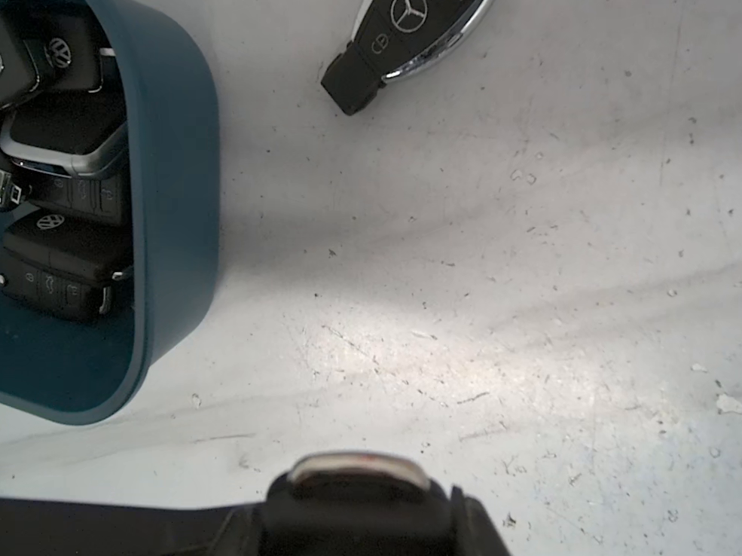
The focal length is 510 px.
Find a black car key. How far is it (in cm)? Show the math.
Pixel: (62, 261)
Edges: (51, 314), (74, 218)
Size in pixels = sqrt((74 - 51)^2 + (314 - 218)^2) = 99 px
Real size ≈ 4.8 cm
Depth = focal length * real size / size in pixels = 510 * 4.8 / 99 = 24.7 cm
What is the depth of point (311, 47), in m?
0.21
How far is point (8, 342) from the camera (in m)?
0.25
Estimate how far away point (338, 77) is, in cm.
19.2
